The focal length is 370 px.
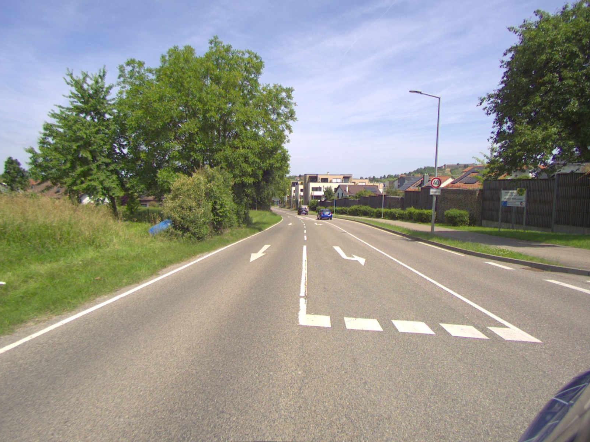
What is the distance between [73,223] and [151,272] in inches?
102

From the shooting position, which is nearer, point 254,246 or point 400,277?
point 400,277

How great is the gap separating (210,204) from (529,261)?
38.3ft

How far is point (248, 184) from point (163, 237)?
11.8 metres

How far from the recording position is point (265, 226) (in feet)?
93.8

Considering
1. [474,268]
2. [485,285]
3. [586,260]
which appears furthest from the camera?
[586,260]

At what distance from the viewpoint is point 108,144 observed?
814 inches

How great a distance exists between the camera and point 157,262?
8727 millimetres

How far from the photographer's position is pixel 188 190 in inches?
550

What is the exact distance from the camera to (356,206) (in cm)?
6421

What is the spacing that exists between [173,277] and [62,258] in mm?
2428

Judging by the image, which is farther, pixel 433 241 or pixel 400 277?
pixel 433 241

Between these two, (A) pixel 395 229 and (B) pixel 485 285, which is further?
(A) pixel 395 229

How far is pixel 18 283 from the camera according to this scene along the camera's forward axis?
18.7ft

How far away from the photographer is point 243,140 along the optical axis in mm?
21569

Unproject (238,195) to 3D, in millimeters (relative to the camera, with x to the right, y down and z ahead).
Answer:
(-3377, -1475, 21553)

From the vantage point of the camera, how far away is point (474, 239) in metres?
18.3

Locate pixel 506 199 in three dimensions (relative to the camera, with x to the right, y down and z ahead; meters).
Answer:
(12.55, -1.26, 22.81)

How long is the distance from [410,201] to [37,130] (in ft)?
124

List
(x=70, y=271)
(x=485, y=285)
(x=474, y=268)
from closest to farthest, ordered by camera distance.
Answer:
(x=70, y=271) → (x=485, y=285) → (x=474, y=268)

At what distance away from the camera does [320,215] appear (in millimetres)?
51017

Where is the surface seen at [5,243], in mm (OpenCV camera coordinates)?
(-5470, 413, 6541)

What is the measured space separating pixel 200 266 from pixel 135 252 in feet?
6.56
